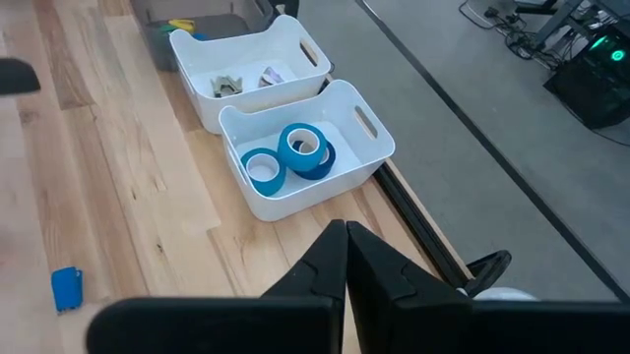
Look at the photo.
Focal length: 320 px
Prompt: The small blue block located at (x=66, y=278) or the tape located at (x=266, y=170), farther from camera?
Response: the tape

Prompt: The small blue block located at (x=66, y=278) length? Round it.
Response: 4 cm

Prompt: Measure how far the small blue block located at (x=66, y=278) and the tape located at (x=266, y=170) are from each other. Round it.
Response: 24 cm

